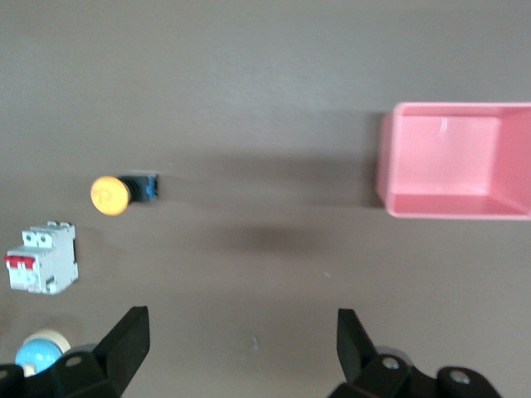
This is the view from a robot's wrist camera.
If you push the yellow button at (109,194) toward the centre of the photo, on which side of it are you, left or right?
left
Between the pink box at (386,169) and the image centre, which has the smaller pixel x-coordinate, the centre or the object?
the centre
